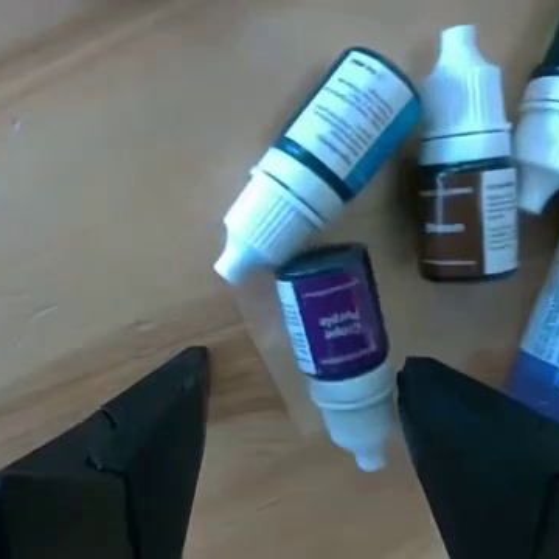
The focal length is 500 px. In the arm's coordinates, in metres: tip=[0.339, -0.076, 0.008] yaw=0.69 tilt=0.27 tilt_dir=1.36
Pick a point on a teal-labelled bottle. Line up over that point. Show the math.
Teal-labelled bottle: pixel (326, 132)
Going straight down, the gripper lands at: (307, 372)
Offset right in the image ≈ 0.001 m
Offset up in the image ≈ 0.050 m
Image right, in the arm's axes = (cos(yaw), sin(yaw)) = (cos(0.69), sin(0.69)) = (0.771, 0.637)
Image up, in the arm's axes = (-sin(yaw), cos(yaw)) = (-0.637, 0.771)
Move = offset right * image right + offset up * image up = 0.001 * (0.771, 0.637) + 0.050 * (-0.637, 0.771) = (-0.031, 0.039) m
Goal = tip + move = (0.339, -0.076) + (-0.031, 0.039) = (0.308, -0.037) m
Distance to move = sqrt((-0.031)^2 + 0.039^2) = 0.050 m
Lined up before the move (within 0.02 m)? 0.050 >= 0.02, so no
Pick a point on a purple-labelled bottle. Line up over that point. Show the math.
Purple-labelled bottle: pixel (334, 334)
Going straight down, the gripper lands at: (307, 372)
Offset right in the image ≈ 0.002 m
Offset up in the image ≈ 0.012 m
Image right, in the arm's axes = (cos(yaw), sin(yaw)) = (cos(0.69), sin(0.69)) = (0.771, 0.637)
Image up, in the arm's axes = (-sin(yaw), cos(yaw)) = (-0.637, 0.771)
Move = offset right * image right + offset up * image up = 0.002 * (0.771, 0.637) + 0.012 * (-0.637, 0.771) = (-0.006, 0.011) m
Goal = tip + move = (0.339, -0.076) + (-0.006, 0.011) = (0.333, -0.065) m
Distance to move = sqrt((-0.006)^2 + 0.011^2) = 0.013 m
Lined up before the move (within 0.02 m)? 0.013 < 0.02, so yes
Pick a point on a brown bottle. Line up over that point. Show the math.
Brown bottle: pixel (469, 194)
Going straight down, the gripper lands at: (307, 372)
Offset right in the image ≈ 0.031 m
Offset up in the image ≈ 0.038 m
Image right, in the arm's axes = (cos(yaw), sin(yaw)) = (cos(0.69), sin(0.69)) = (0.771, 0.637)
Image up, in the arm's axes = (-sin(yaw), cos(yaw)) = (-0.637, 0.771)
Move = offset right * image right + offset up * image up = 0.031 * (0.771, 0.637) + 0.038 * (-0.637, 0.771) = (0.000, 0.049) m
Goal = tip + move = (0.339, -0.076) + (0.000, 0.049) = (0.339, -0.027) m
Distance to move = sqrt(0.000^2 + 0.049^2) = 0.049 m
Lined up before the move (within 0.02 m)? 0.049 >= 0.02, so no
